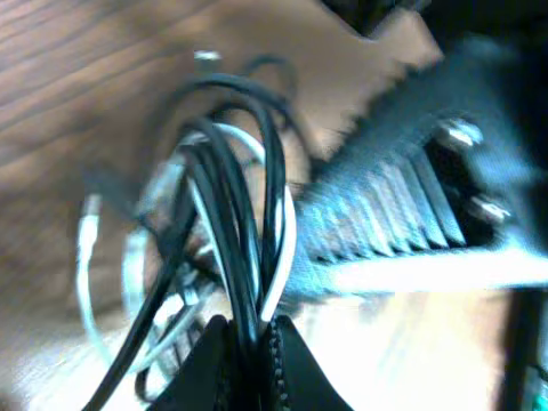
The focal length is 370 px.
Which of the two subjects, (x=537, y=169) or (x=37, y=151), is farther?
(x=37, y=151)

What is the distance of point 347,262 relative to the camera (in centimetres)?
9.8

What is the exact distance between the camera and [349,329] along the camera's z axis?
27.2 cm

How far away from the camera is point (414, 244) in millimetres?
96

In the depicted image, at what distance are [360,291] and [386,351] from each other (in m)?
0.214

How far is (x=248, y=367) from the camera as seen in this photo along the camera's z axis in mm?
80

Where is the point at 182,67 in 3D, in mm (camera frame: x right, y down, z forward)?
(-66, -99, 263)

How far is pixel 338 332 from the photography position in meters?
0.266

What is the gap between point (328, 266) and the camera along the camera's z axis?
0.323 ft

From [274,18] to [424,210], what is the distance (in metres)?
0.290

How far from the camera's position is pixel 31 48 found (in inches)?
8.31

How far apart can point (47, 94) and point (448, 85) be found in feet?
0.700

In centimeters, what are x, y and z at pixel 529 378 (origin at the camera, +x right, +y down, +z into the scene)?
(22.2, 15.1, 33.4)

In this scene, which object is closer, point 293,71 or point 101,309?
point 101,309

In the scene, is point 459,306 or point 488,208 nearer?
point 488,208

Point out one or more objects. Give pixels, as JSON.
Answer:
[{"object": "cables", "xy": [240, 195]}]

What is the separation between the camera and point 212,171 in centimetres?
9.6

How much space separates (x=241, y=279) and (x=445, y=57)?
0.072m
